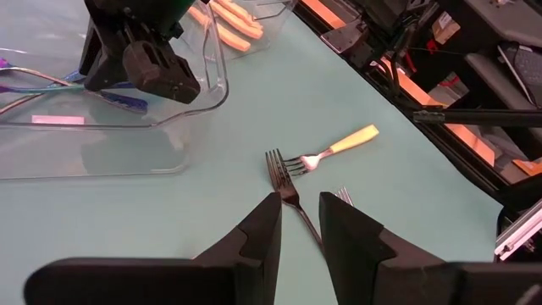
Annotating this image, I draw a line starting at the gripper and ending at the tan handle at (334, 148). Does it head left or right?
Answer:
right
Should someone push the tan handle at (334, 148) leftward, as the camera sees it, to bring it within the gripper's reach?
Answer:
yes
